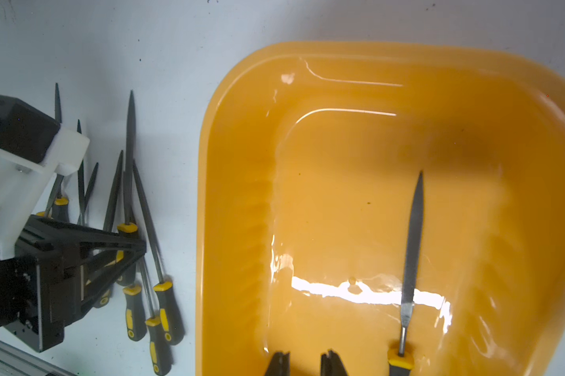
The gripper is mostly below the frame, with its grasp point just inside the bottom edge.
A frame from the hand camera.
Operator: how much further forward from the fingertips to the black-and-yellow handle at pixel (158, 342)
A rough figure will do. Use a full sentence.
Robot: To be level with the black-and-yellow handle at pixel (158, 342), the gripper must still advance 13 cm.
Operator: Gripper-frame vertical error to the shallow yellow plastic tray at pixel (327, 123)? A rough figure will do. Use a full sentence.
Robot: The TCP, moving up or down in the tool frame to center on the shallow yellow plastic tray at pixel (327, 123), needs to go 6 cm up.
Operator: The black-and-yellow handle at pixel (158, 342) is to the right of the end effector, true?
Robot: No
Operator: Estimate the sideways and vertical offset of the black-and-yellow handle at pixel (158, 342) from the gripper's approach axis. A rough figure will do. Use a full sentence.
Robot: To center the black-and-yellow handle at pixel (158, 342) on the tool axis, the gripper moves 15 cm left and 15 cm down.
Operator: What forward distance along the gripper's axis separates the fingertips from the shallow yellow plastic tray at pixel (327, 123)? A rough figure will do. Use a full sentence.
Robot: The shallow yellow plastic tray at pixel (327, 123) lies ahead of the gripper tips, along the gripper axis, by 12 cm.
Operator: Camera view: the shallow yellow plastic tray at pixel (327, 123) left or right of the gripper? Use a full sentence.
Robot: With the gripper as reference, the shallow yellow plastic tray at pixel (327, 123) sits to the right.
